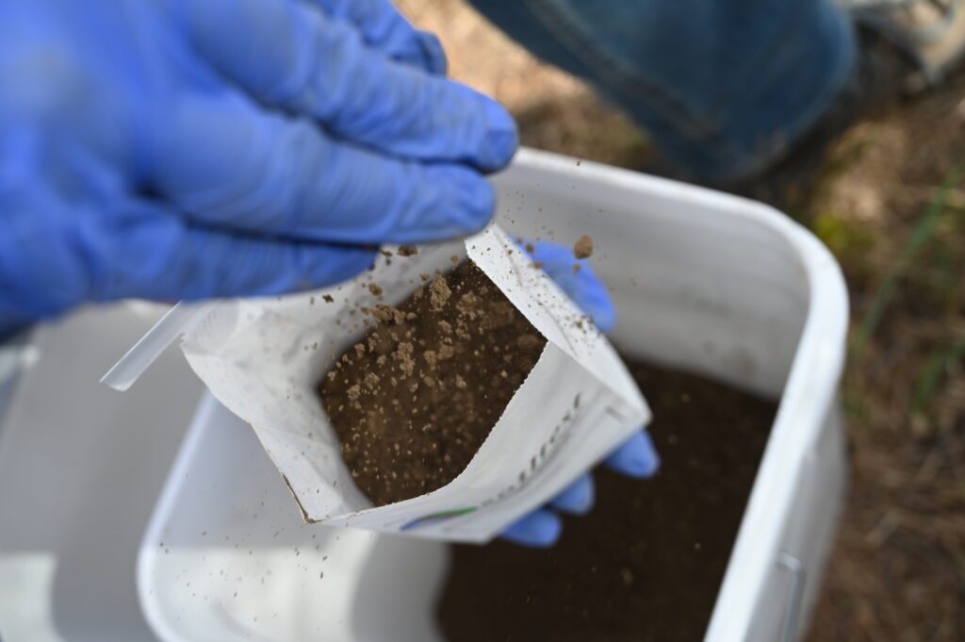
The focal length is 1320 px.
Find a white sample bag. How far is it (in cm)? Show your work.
Position in the image: (514, 450)
Opposite edges: (193, 369), (648, 419)
Size in the image = sqrt((648 - 193)^2 + (419 - 369)^2) = 458 px
Actual size ≈ 15.0 cm
Depth = focal length * actual size / size in the image = 1320 * 15.0 / 458 = 43.2 cm
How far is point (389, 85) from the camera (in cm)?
38.9
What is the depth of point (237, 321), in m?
0.421
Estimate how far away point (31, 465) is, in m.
0.517
